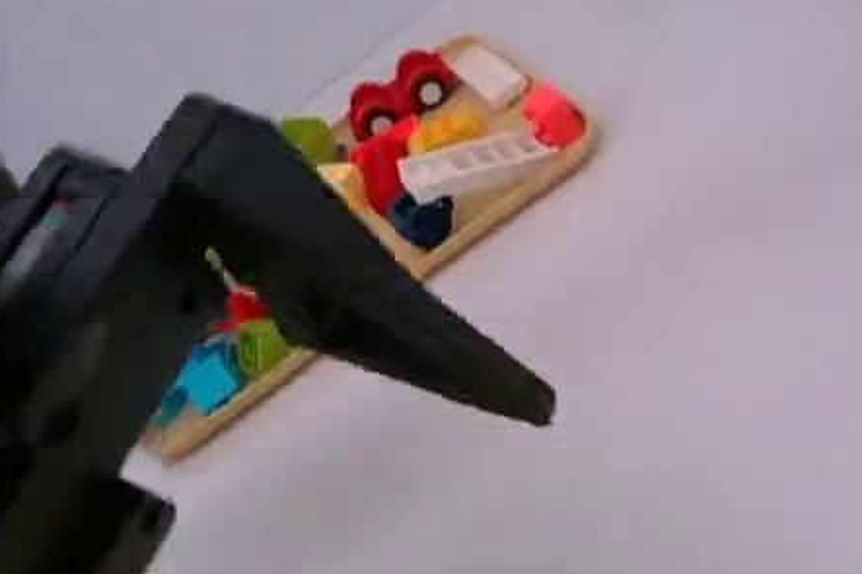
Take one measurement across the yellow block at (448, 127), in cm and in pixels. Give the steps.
Physical span: about 5.8 cm
Edge pixels: (408, 138), (484, 118)
Apparent span = sqrt((484 - 408)^2 + (138 - 118)^2) = 79 px
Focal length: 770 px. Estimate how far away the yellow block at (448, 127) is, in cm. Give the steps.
Distance from the camera = focal length * physical span / apparent span = 770 * 5.8 / 79 = 56.5 cm
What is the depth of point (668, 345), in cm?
37.2
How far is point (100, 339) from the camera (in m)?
0.139
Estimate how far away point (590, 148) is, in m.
0.496
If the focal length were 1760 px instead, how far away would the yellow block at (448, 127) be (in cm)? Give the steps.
Distance from the camera = focal length * physical span / apparent span = 1760 * 5.8 / 79 = 129.2 cm
